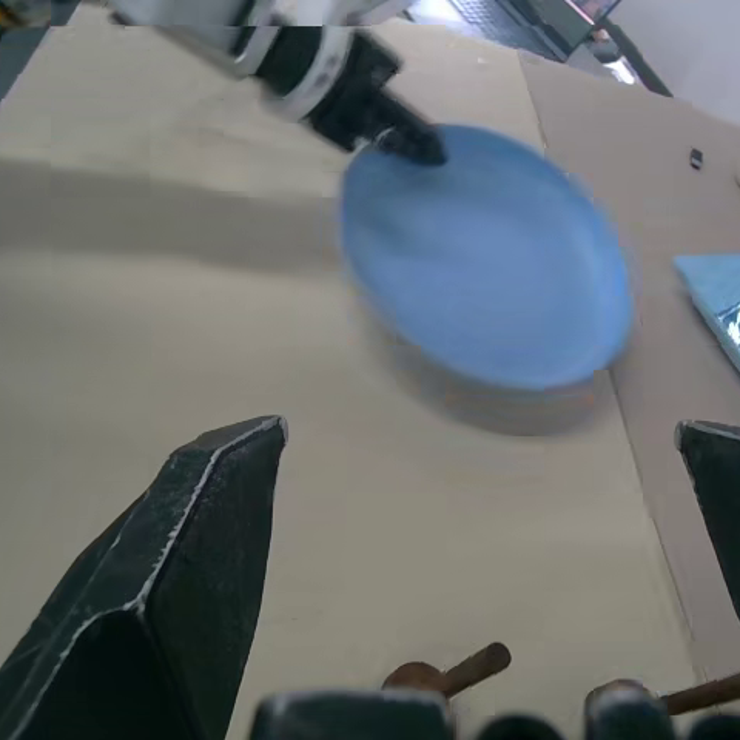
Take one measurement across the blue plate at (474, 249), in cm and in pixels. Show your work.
Actual size ≈ 20.0 cm
Edge pixels: (353, 159), (616, 354)
Size in the image = √((616 − 353)² + (354 − 159)²) = 327 px
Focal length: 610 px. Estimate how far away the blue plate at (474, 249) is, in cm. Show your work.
Depth = focal length × actual size / size in the image = 610 × 20.0 / 327 = 37.3 cm
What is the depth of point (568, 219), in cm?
43.4
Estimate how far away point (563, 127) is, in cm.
59.1
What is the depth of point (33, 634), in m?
0.056
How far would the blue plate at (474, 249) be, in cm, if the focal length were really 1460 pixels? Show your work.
Depth = focal length × actual size / size in the image = 1460 × 20.0 / 327 = 89.3 cm
